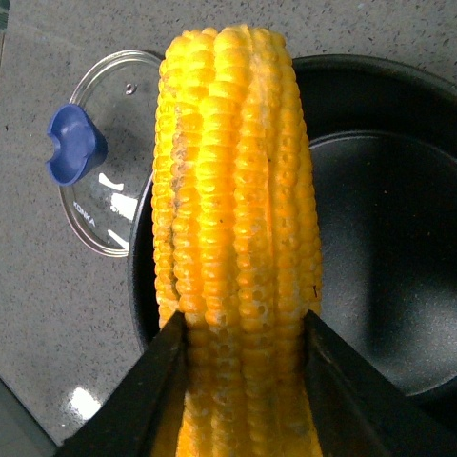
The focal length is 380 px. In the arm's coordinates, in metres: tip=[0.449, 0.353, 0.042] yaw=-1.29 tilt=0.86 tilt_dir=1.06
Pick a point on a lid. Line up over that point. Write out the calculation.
Lid: at (118, 92)
Where the gripper would land: (232, 318)
Gap right in the picture ≈ -0.207 m
Gap up in the picture ≈ 0.155 m
Picture right, in the arm's axes = (cos(yaw), sin(yaw)) = (cos(-1.29), sin(-1.29)) = (0.277, -0.961)
Picture up, in the arm's axes = (-sin(yaw), cos(yaw)) = (0.961, 0.277)
Move = gap right × picture right + gap up × picture up = -0.207 × (0.277, -0.961) + 0.155 × (0.961, 0.277) = (0.092, 0.242) m
New position = tip + move = (0.449, 0.353) + (0.092, 0.242) = (0.541, 0.595) m
Distance to move = √(0.092² + 0.242²) = 0.259 m
Lined up before the move (within 0.02 m)? 0.259 ≥ 0.02, so no
